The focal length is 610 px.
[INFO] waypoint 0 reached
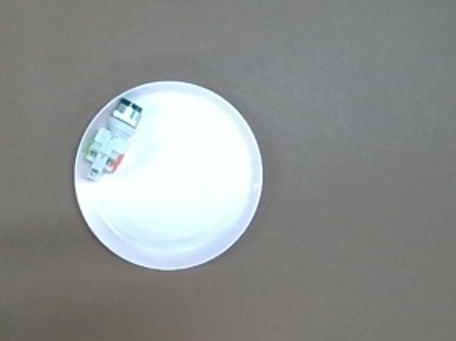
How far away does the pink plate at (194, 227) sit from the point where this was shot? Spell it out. Sixty-two centimetres.
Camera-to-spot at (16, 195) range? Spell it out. Sixty centimetres.
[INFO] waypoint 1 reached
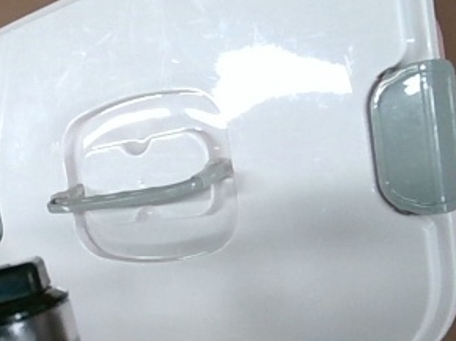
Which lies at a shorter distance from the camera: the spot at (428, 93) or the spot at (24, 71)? The spot at (428, 93).
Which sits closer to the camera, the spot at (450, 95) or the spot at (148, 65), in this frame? The spot at (450, 95).
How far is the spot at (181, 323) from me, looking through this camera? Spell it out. Thirty-six centimetres.
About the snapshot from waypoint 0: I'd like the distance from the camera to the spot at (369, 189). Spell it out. Sixty-three centimetres.
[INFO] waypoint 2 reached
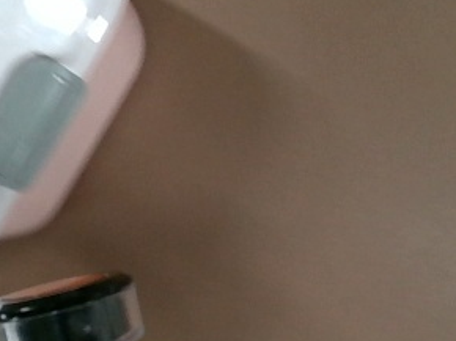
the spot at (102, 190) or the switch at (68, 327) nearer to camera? The switch at (68, 327).
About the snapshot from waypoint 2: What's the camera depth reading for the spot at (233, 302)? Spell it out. Forty-three centimetres.
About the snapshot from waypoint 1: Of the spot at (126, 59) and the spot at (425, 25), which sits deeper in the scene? The spot at (126, 59).
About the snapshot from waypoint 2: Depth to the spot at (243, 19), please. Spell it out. Forty-five centimetres.
